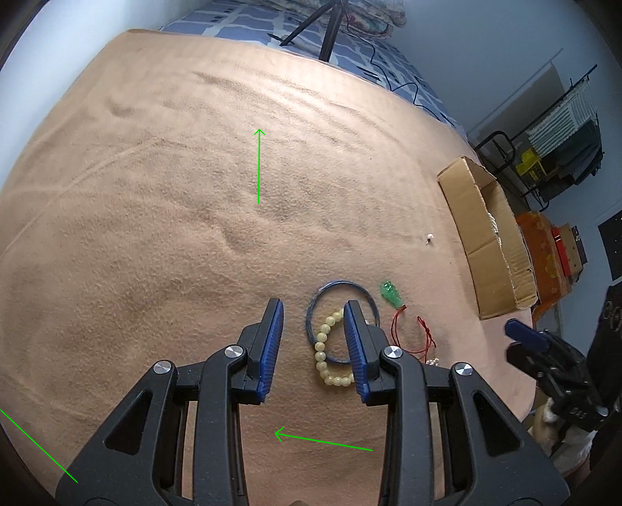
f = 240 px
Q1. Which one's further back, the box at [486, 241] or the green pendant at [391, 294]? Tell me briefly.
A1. I think the box.

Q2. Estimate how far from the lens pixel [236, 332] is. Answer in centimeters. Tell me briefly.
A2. About 15.5cm.

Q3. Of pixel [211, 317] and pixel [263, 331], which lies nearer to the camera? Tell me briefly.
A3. Pixel [263, 331], it seems.

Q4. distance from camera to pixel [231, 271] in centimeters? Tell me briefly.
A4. I'd say 17.1cm.

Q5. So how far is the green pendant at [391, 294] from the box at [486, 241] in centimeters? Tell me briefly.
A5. Best guess: 18.3cm.

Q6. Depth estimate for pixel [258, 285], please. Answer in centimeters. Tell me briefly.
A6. About 17.5cm.

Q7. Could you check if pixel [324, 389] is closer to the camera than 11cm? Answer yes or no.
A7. no

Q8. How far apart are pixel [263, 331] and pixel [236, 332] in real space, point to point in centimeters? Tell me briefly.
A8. Around 7.4cm.

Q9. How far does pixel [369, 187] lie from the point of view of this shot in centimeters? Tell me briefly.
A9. It's 27.3cm away.

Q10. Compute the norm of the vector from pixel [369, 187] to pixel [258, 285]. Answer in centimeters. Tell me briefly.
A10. It comes to 17.6cm.

